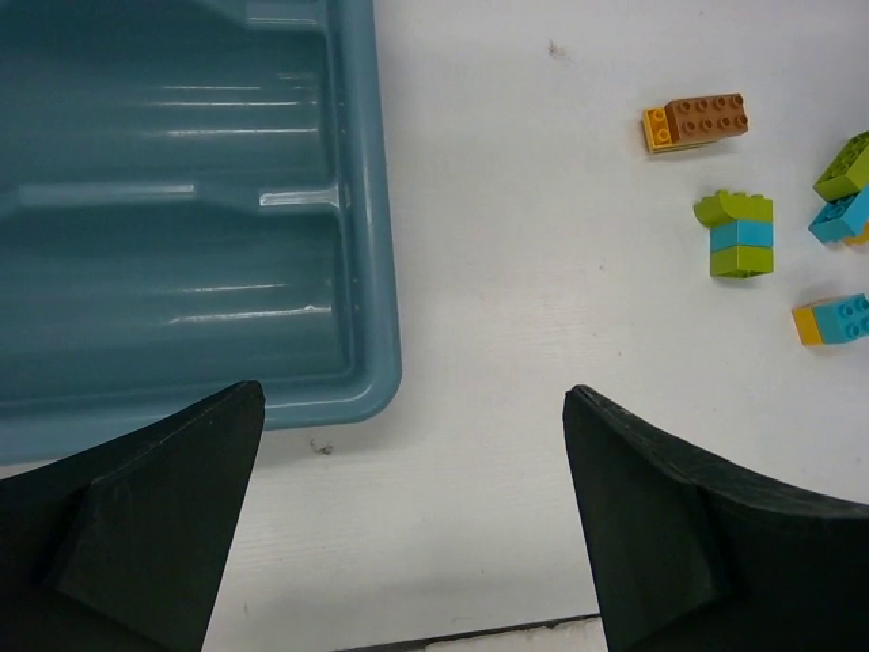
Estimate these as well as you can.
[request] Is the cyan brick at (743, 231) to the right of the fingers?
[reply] yes
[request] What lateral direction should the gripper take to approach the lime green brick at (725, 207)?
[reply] right
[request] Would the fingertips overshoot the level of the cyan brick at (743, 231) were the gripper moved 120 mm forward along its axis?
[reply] no
